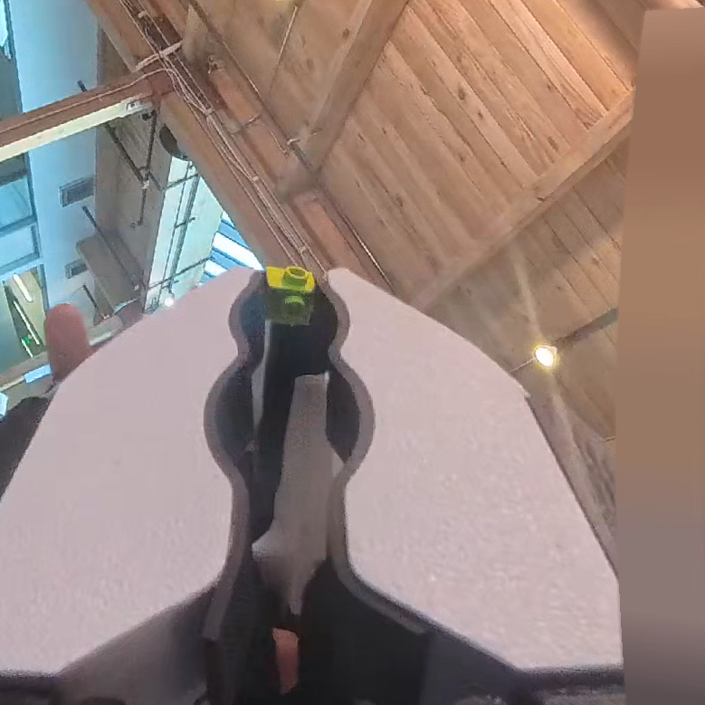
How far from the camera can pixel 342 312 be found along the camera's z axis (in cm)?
11.2

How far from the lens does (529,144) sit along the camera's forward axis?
136.44 inches

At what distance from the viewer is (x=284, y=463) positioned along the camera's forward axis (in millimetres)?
141

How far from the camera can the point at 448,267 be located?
4077mm

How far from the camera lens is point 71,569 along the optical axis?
71 mm
